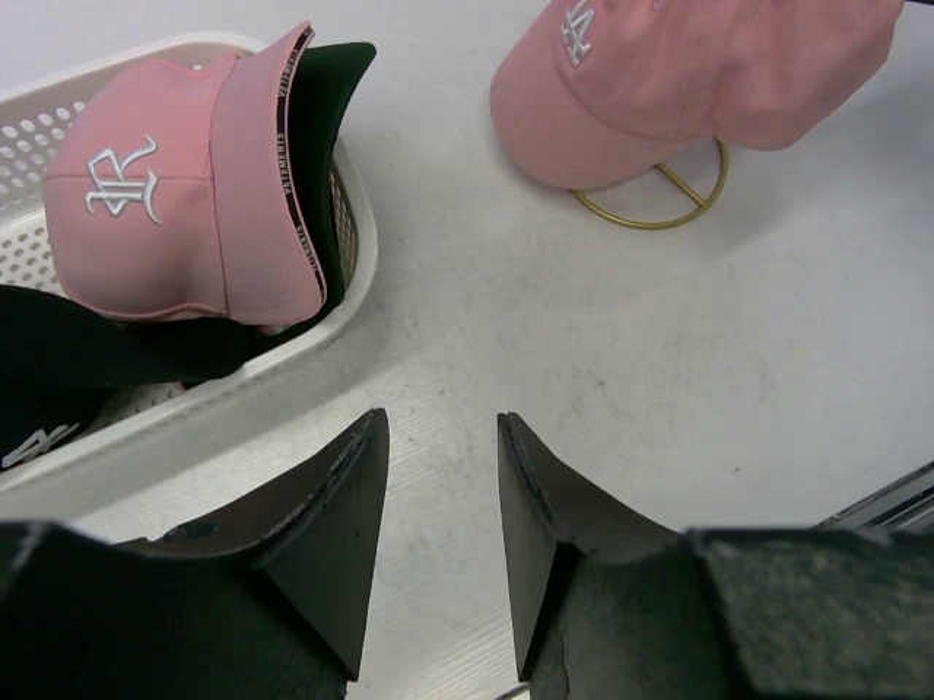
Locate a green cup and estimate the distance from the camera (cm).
There isn't a green cup in this view.

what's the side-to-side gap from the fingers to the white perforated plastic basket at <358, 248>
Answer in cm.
That's 6.1 centimeters to the left.

